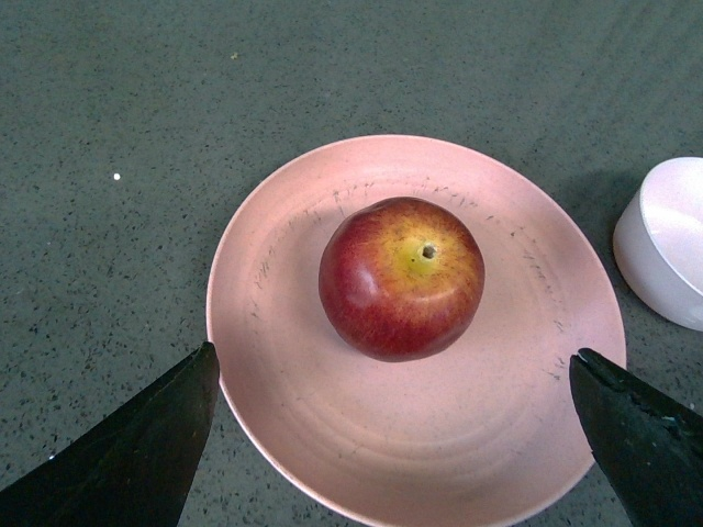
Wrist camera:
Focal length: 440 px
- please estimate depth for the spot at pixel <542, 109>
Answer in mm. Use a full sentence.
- The spot at pixel <542, 109> lies at roughly 363 millimeters from the camera.
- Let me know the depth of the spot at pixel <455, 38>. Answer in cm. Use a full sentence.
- In camera coordinates, the spot at pixel <455, 38> has a depth of 39.9 centimeters.
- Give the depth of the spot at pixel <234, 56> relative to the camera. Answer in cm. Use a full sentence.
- From the viewpoint of this photo, the spot at pixel <234, 56> is 34.8 centimeters away.
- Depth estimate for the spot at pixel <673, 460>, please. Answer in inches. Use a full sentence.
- The camera sees the spot at pixel <673, 460> at a depth of 2.8 inches.
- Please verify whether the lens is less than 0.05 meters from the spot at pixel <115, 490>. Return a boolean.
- False
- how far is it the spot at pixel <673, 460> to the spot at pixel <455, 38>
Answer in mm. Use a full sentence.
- Going straight from the spot at pixel <673, 460> to the spot at pixel <455, 38> covers 409 millimeters.
